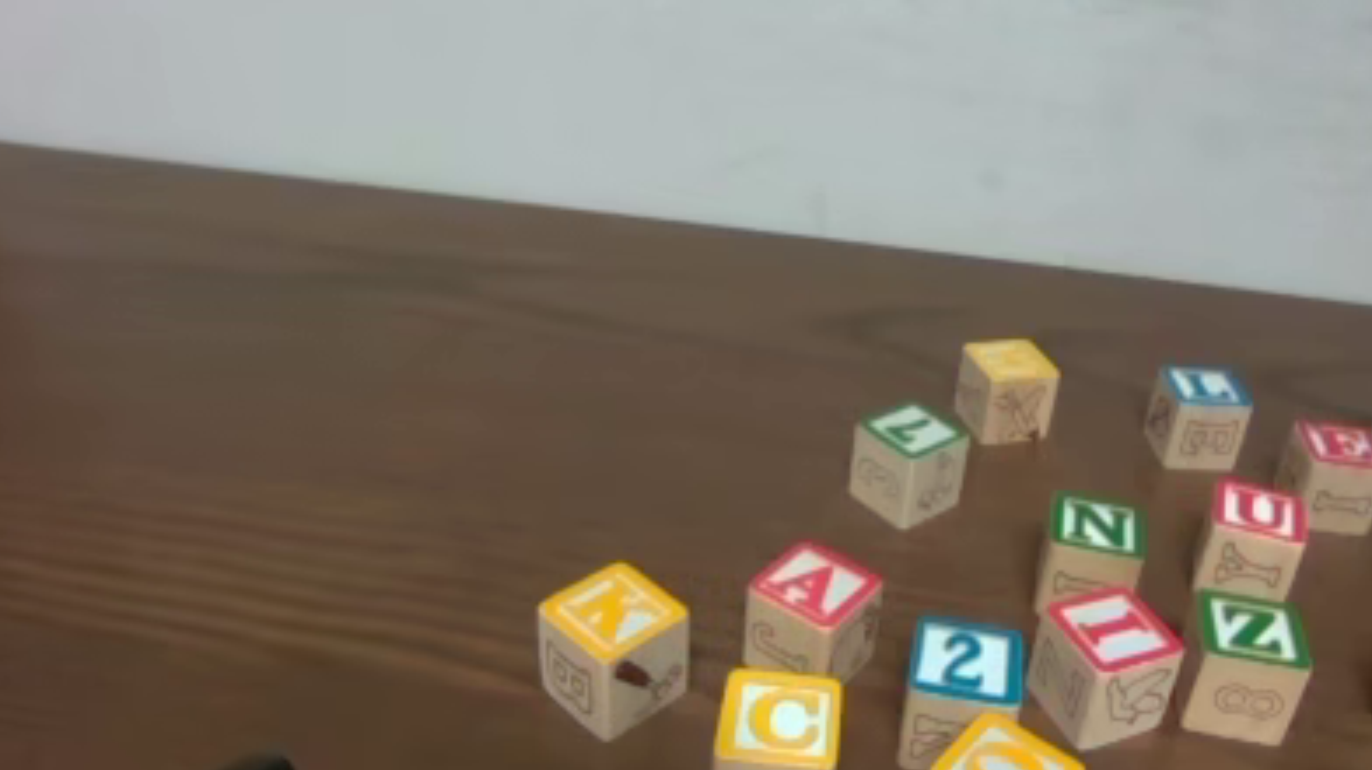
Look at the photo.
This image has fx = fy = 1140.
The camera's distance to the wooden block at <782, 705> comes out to 28.5 cm.
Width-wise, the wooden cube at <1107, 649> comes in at 4.6 cm.
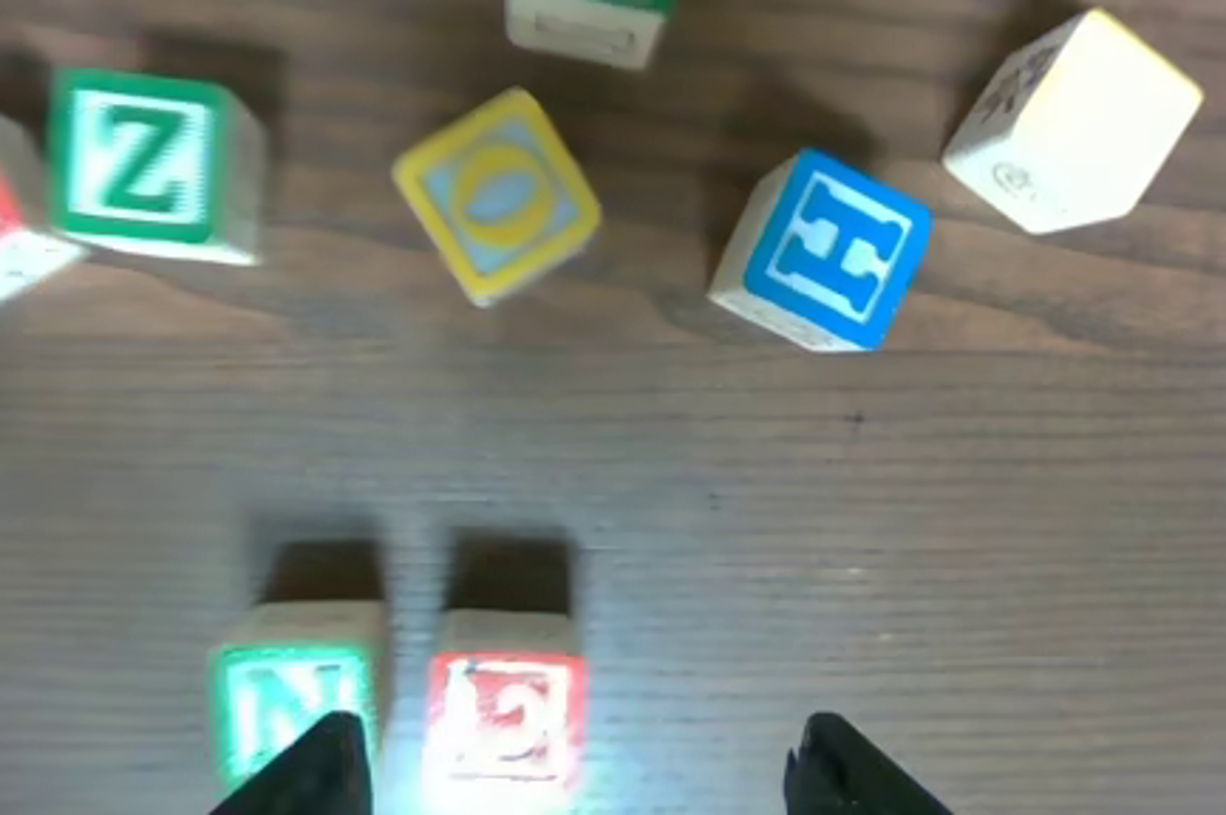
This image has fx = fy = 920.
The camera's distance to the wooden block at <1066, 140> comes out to 18.0 cm.
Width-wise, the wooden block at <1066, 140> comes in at 3.9 cm.
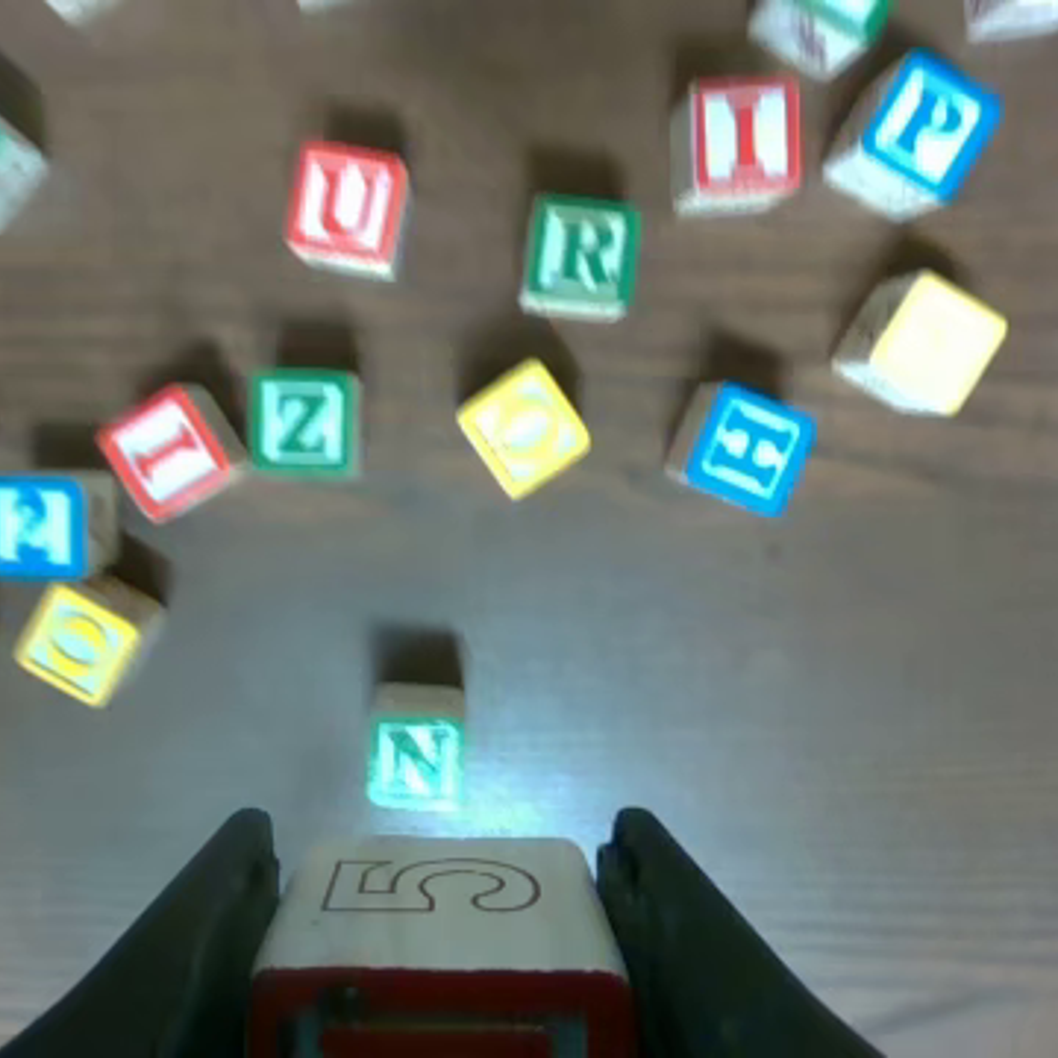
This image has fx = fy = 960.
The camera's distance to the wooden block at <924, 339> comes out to 27.3 cm.
